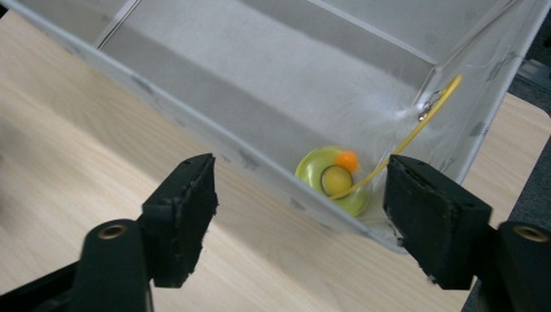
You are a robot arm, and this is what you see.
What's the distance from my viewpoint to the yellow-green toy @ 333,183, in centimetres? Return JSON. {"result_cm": 34.2}
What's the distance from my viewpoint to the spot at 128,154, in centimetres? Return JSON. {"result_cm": 39.7}
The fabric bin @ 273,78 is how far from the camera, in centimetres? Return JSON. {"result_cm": 40.0}
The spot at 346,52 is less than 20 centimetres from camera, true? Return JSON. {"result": false}
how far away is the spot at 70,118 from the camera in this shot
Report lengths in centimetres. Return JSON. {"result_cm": 41.6}
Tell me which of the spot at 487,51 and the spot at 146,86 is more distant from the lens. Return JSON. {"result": "spot at 487,51"}
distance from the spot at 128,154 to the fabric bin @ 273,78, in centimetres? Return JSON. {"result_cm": 23.1}
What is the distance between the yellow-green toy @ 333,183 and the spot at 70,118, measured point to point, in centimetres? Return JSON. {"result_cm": 39.1}
